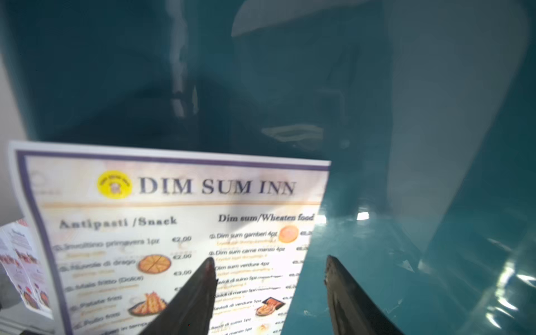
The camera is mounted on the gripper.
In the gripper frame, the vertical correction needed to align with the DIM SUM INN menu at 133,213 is 23 millimeters up.
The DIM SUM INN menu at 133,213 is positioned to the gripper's left.
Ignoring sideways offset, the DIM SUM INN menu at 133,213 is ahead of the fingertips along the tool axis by 13 millimeters.
